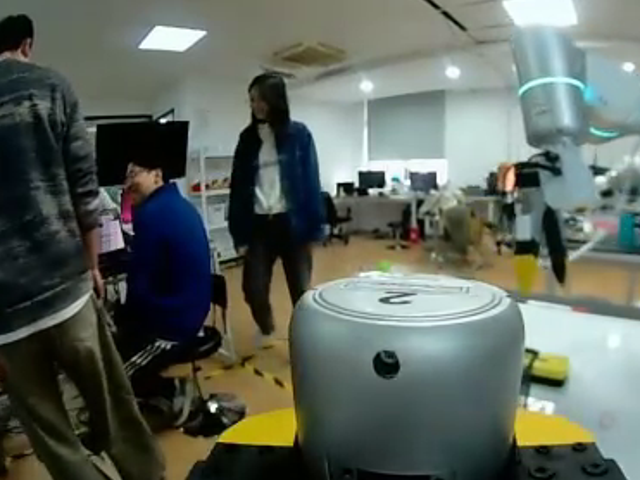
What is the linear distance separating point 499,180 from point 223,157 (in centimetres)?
376.8

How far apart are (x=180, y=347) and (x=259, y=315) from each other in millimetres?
740

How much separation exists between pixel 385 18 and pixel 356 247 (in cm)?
319.9

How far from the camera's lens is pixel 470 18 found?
2809 mm

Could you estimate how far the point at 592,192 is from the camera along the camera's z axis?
1.190ft

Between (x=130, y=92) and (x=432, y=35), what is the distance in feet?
14.110

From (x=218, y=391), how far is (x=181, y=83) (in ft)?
13.927

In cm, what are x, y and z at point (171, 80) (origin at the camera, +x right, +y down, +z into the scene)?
(-219.6, -218.0, 449.9)

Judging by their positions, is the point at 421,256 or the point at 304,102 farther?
the point at 304,102

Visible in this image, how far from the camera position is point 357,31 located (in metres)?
3.417

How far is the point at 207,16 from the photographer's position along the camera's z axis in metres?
2.850

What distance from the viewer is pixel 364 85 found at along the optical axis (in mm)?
5156

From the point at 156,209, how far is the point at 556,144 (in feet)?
4.428

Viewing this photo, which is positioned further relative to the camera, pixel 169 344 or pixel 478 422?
pixel 169 344

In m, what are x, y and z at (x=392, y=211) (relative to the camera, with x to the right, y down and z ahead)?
(1.131, -0.450, 5.663)

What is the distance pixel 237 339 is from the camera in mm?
2520

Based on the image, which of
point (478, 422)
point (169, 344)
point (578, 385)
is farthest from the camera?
point (169, 344)

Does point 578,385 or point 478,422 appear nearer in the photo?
point 478,422

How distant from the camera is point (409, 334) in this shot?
0.062 meters

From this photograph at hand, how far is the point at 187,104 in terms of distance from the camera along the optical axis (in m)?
4.581

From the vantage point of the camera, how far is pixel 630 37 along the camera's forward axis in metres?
2.244

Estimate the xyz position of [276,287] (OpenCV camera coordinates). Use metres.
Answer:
(-0.454, 0.481, 3.749)

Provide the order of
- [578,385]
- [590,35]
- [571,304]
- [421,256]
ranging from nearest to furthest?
[578,385] < [571,304] < [590,35] < [421,256]
